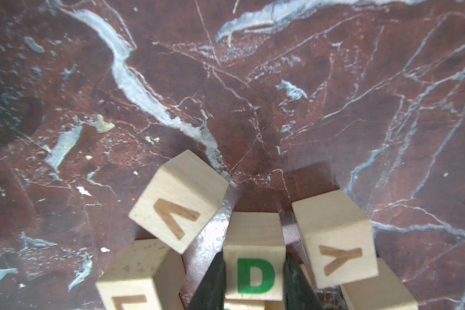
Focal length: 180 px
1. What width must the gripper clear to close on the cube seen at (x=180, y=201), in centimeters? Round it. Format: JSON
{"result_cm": 3}
